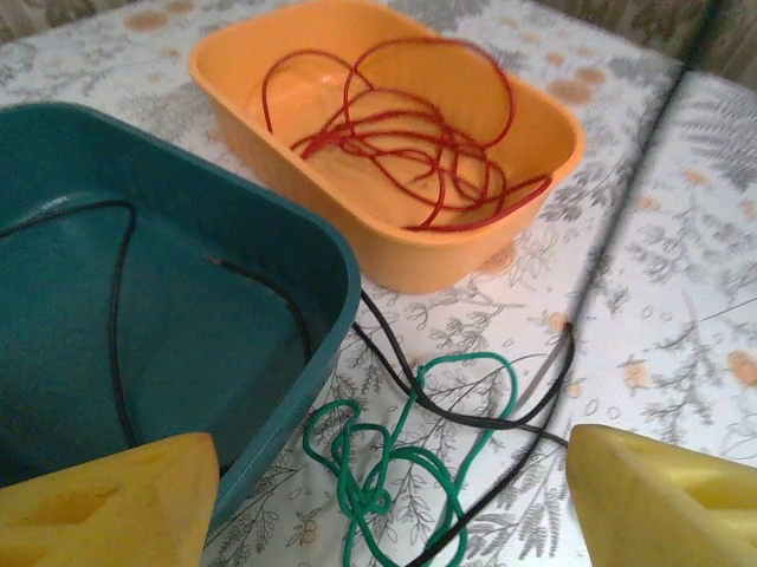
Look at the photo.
The answer for where the orange tray @ [414, 254] is vertically in the image relative to the teal tray @ [296, 354] is up.
The horizontal direction the orange tray @ [414, 254] must move in the image to reach the teal tray @ [296, 354] is left.
